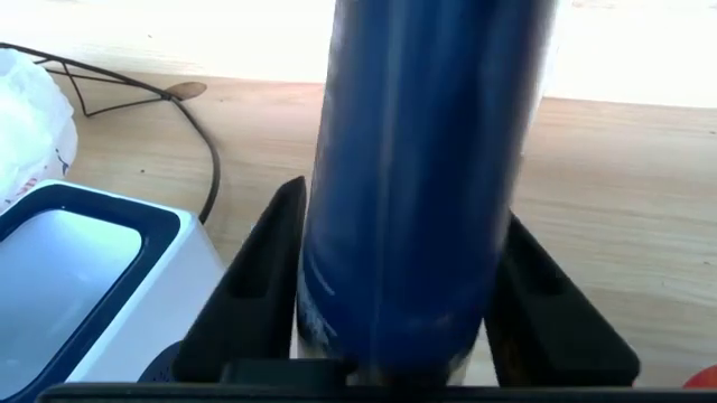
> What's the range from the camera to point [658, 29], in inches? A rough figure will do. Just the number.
11
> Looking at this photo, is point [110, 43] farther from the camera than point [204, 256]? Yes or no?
yes
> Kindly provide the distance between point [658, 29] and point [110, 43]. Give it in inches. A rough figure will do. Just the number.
21
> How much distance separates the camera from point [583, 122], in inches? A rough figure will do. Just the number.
12
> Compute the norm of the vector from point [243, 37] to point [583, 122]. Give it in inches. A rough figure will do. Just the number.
13
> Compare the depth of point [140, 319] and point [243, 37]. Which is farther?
point [243, 37]
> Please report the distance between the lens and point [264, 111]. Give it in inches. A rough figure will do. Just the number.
14
